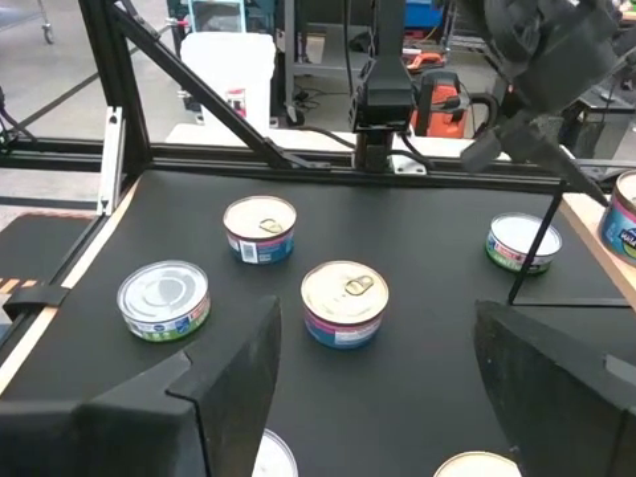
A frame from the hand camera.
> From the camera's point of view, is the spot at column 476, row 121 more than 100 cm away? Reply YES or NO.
YES
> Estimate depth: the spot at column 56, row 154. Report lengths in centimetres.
around 69.0 cm
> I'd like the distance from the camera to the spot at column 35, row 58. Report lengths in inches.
around 146.0 in
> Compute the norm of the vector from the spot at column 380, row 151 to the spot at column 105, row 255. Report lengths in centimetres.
around 39.7 cm
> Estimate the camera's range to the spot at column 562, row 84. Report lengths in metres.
around 0.256 m
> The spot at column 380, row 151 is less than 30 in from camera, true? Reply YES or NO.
YES
